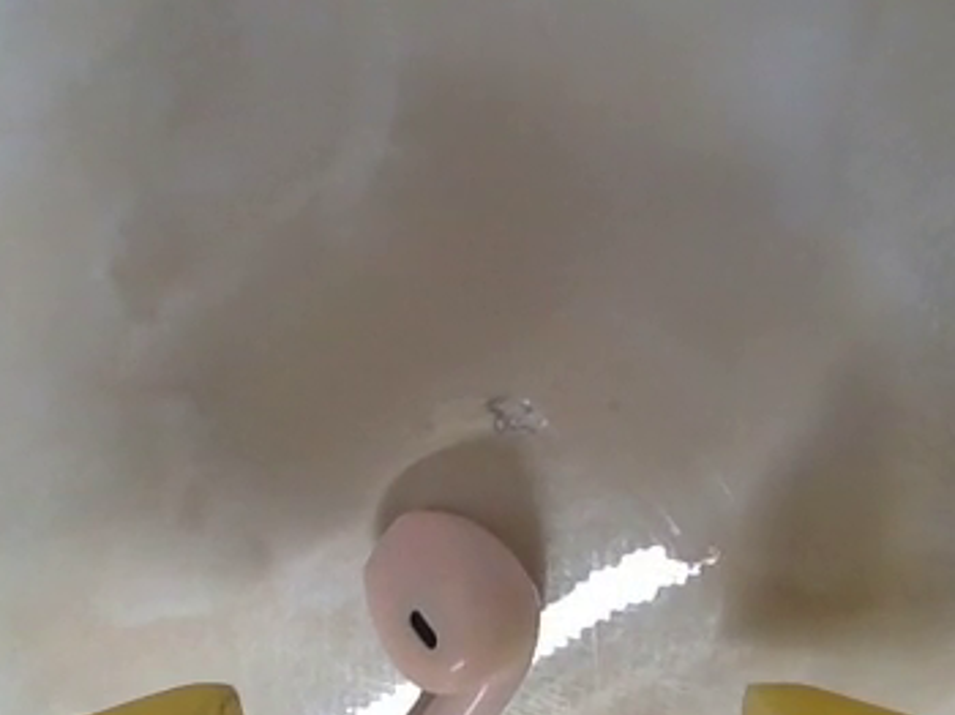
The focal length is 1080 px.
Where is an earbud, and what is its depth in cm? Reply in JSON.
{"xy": [451, 604], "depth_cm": 9.7}
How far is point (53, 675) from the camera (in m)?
0.115
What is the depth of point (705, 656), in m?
0.104
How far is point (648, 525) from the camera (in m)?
0.100
